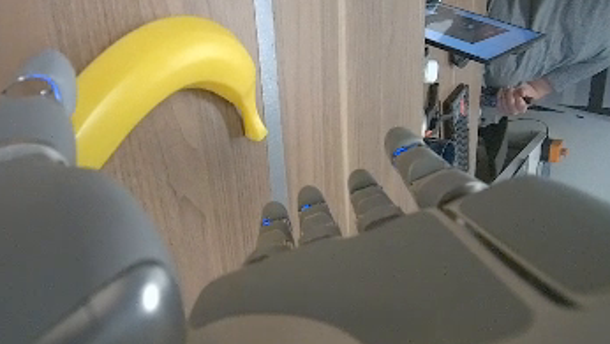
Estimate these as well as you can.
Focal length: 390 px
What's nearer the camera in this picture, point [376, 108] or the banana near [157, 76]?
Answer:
The banana near [157, 76]
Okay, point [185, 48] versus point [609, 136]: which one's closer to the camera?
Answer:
Point [185, 48]
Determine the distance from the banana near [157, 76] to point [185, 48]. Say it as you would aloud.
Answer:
Two centimetres
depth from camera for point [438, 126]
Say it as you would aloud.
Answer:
Ninety-seven centimetres
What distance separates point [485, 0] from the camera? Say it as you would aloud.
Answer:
One hundred sixteen centimetres
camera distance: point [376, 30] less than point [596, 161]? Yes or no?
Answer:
Yes
